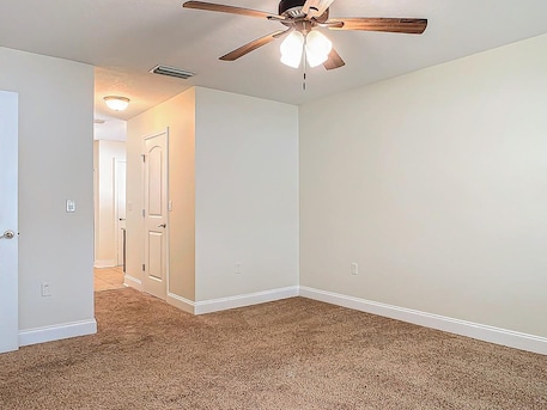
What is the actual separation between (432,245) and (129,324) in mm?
3075

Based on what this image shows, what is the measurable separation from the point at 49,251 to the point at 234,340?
181cm

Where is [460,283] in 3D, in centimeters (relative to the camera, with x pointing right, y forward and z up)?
(171, 364, -72)

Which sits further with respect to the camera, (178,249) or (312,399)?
(178,249)

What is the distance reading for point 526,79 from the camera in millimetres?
3212

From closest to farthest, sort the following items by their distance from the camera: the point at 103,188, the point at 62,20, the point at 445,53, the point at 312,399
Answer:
the point at 312,399 < the point at 62,20 < the point at 445,53 < the point at 103,188

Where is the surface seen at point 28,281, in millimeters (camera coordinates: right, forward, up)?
(-2086, 3558, -655)

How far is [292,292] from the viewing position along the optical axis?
526cm

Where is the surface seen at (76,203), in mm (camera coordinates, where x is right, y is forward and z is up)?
(-1808, 3821, 9)

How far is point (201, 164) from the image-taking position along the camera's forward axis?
454cm

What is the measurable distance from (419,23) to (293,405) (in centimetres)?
226

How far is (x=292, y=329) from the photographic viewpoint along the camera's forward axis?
12.7 feet

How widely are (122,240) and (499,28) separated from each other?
710 centimetres

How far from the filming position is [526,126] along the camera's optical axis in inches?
127

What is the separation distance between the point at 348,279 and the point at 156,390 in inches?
105

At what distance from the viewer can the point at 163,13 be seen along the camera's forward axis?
2.82m

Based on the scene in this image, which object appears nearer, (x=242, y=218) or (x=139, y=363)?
(x=139, y=363)

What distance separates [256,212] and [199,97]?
1.48 metres

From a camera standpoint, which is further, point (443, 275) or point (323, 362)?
point (443, 275)

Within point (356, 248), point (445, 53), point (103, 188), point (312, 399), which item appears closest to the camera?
point (312, 399)

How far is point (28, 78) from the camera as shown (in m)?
3.61

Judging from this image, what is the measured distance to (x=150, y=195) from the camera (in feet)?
17.8

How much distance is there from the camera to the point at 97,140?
807 centimetres
